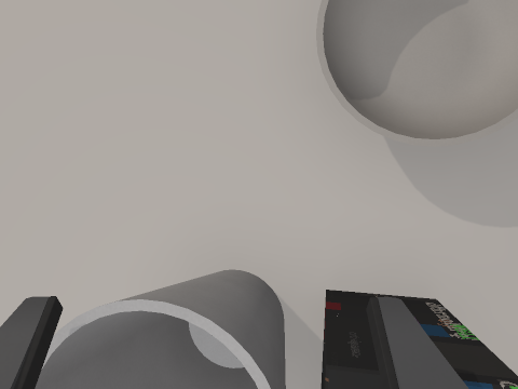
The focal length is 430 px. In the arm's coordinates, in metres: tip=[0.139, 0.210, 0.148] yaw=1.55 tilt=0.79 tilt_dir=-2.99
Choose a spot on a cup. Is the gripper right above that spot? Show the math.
Cup: pixel (175, 341)
Where the gripper would land if lowered straight down: (268, 249)
Gap right in the picture ≈ -0.043 m
Gap up in the picture ≈ -0.043 m
Picture right, in the arm's axes = (cos(yaw), sin(yaw)) = (cos(1.55), sin(1.55)) = (0.021, 1.000)
Picture up, in the arm's axes = (-sin(yaw), cos(yaw)) = (-1.000, 0.021)
Move = gap right × picture right + gap up × picture up = -0.043 × (0.021, 1.000) + (-0.043) × (-1.000, 0.021) = (0.042, -0.044) m
New position = tip + move = (0.139, 0.210) + (0.042, -0.044) = (0.181, 0.166) m
Distance to move = √(0.042² + (-0.044)²) = 0.061 m
Lined up (within 0.02 m)? 0.061 ≥ 0.02, so no
